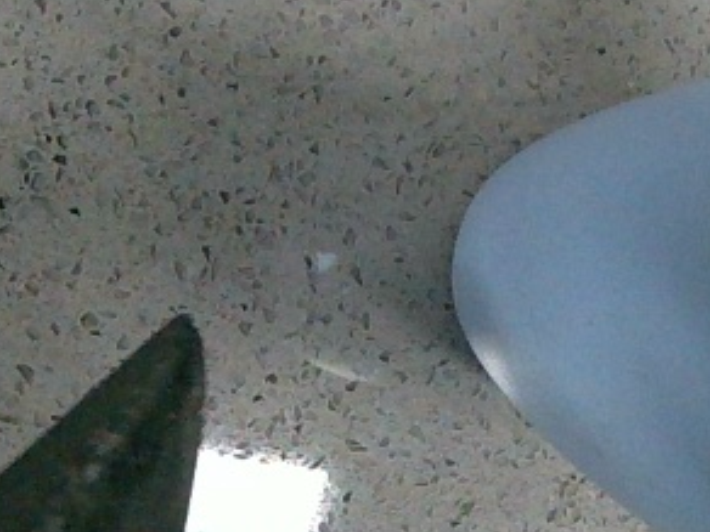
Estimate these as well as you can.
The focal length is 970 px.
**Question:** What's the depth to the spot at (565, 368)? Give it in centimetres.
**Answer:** 12.9 centimetres

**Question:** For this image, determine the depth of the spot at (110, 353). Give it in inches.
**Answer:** 6.6 inches

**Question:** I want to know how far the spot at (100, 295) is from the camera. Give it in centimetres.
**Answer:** 16.7 centimetres

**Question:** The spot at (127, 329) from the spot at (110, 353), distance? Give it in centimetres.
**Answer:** 0.5 centimetres

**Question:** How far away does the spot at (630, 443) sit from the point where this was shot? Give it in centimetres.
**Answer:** 11.4 centimetres

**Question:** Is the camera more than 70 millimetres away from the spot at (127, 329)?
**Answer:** yes

